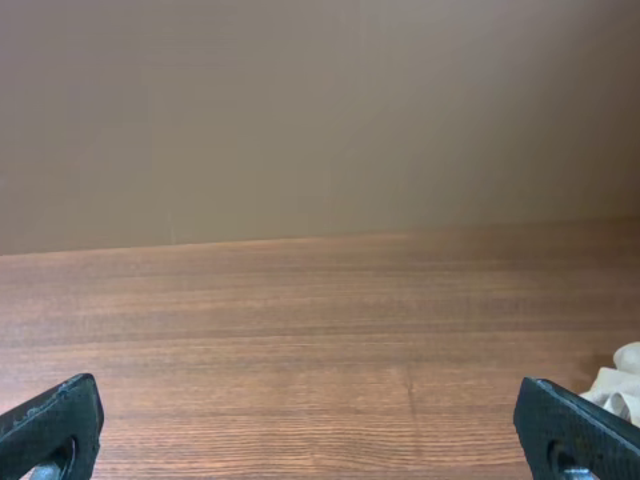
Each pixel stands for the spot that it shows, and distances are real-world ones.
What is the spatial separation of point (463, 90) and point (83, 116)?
49.7 centimetres

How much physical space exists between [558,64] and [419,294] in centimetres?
34.7

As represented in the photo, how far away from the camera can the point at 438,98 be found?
558mm

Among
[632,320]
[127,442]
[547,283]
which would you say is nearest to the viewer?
[127,442]

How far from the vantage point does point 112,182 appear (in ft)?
1.98

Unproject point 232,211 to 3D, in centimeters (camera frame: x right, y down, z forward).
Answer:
(-12.5, -4.1, 62.2)

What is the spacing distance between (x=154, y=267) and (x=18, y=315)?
16.0 cm

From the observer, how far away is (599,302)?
0.44 m

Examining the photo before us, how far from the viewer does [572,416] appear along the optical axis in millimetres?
77

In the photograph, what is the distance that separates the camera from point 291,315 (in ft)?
1.50

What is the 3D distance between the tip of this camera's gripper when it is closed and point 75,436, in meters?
0.05

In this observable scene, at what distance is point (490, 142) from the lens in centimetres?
58.4

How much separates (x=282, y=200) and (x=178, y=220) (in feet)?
0.51

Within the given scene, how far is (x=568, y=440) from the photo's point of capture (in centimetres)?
7.8

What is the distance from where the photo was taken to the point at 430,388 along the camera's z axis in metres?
0.35

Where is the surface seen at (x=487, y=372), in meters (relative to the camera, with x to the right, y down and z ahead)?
(0.140, 0.111, 0.362)

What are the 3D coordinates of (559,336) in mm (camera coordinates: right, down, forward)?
(222, 89, 399)

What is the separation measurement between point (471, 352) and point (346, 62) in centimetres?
37.2

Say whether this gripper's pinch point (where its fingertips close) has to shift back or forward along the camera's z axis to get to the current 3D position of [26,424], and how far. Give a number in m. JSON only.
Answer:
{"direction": "back", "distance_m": 0.025}

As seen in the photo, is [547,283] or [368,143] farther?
[368,143]

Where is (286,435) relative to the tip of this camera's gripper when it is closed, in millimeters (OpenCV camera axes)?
(-24, 109, 223)

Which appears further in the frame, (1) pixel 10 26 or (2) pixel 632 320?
(1) pixel 10 26

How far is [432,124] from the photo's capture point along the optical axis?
0.57 meters

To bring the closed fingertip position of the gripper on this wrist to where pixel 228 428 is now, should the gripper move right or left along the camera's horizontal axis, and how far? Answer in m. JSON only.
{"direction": "left", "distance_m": 0.068}

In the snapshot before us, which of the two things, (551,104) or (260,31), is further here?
(551,104)

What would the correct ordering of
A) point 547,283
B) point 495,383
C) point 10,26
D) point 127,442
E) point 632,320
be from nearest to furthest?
point 127,442
point 495,383
point 632,320
point 547,283
point 10,26

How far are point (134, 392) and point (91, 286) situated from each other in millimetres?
231
